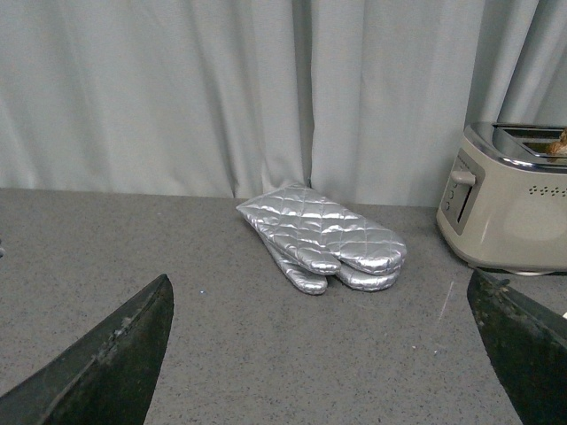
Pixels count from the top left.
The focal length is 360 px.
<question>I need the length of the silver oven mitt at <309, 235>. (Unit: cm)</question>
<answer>~28.1cm</answer>
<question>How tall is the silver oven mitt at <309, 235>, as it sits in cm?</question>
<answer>~4.9cm</answer>
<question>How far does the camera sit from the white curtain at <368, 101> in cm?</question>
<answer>~59.5cm</answer>
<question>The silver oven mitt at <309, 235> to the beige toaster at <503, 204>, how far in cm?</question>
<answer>~27.0cm</answer>
